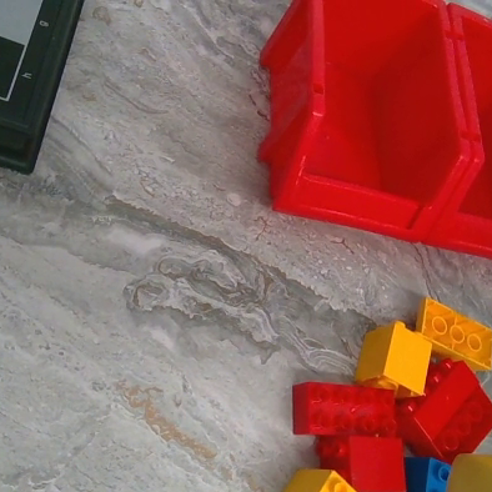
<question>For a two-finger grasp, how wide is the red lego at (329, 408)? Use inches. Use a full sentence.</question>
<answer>The width across the red lego at (329, 408) works out to 1.2 in.</answer>
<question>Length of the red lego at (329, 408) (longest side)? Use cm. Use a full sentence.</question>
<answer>In real life, the red lego at (329, 408) is about 6.5 cm long.</answer>
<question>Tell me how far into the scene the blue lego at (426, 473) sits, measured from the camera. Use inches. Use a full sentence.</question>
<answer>The camera is separated from the blue lego at (426, 473) by 11.4 in.</answer>
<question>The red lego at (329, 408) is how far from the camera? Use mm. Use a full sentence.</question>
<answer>From the lens, the red lego at (329, 408) is about 299 mm away.</answer>
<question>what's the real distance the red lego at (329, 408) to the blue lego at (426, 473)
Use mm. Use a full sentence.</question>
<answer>The segment joining the red lego at (329, 408) and the blue lego at (426, 473) has a length of 68 mm.</answer>
